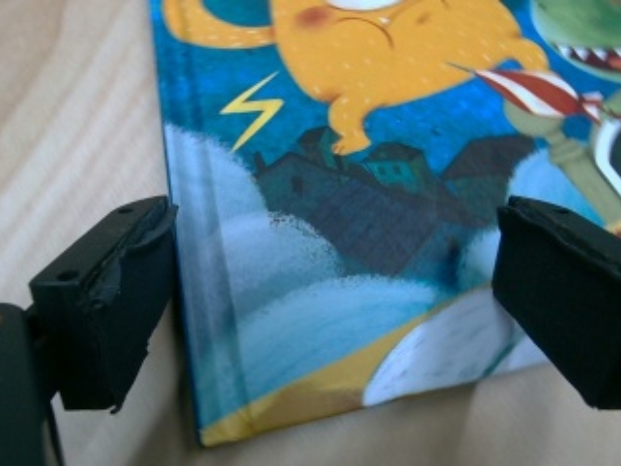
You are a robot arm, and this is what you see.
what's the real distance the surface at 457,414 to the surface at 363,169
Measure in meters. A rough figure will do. Just about 0.06 m.
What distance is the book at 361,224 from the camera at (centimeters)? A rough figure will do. Its depth is about 10 cm.
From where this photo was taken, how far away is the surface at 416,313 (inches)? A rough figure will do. About 4 in from the camera.
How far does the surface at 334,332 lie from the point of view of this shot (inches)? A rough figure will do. Close to 4 in.
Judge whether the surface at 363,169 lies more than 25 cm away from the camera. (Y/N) N.
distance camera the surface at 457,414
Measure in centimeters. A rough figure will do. Somewhere near 10 cm.
